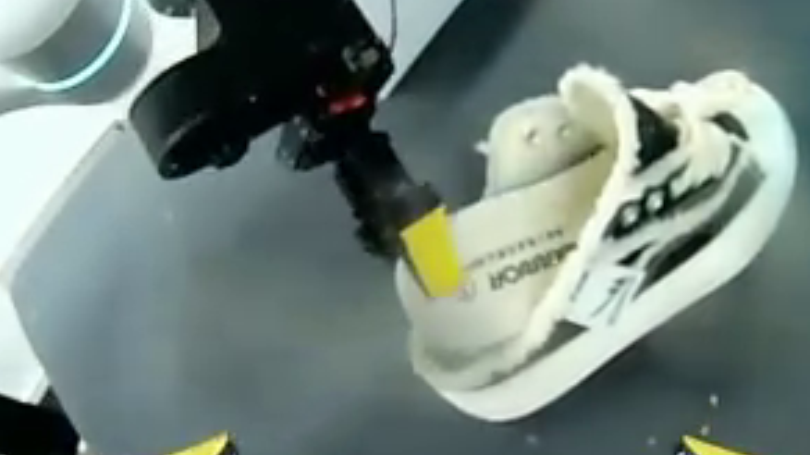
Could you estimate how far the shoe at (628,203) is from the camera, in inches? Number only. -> 9.6
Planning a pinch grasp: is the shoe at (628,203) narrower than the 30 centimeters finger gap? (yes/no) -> Yes
